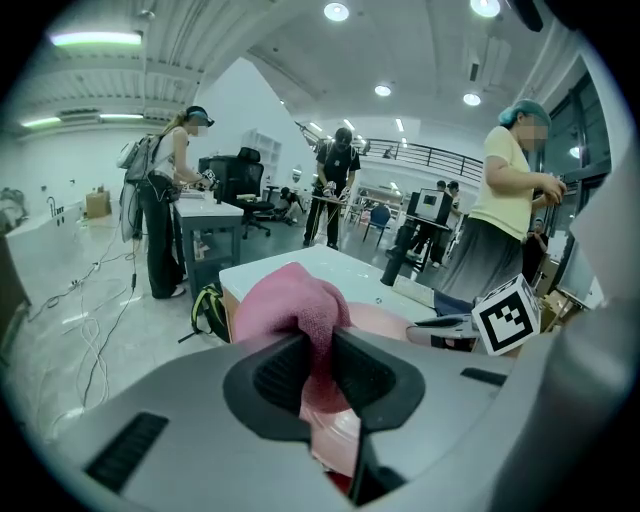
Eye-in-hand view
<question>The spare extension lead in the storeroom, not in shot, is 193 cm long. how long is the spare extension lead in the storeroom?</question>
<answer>193 cm</answer>
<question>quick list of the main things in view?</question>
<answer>people, tables, office chair, cloth, marker cube, cables, backpack</answer>
<question>Tell me the distance from the camera to the spot at column 448, row 335. A rough figure will do.</question>
<answer>roughly 6 in</answer>
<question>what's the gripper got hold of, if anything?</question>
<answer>a pink cloth</answer>
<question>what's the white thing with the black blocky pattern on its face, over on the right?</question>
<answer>It's a cube with a fiducial marker on it.</answer>
<question>is the pink cloth at column 295, row 301 behind the spot at column 412, row 349 depth-wise
(Y/N)</question>
<answer>Y</answer>
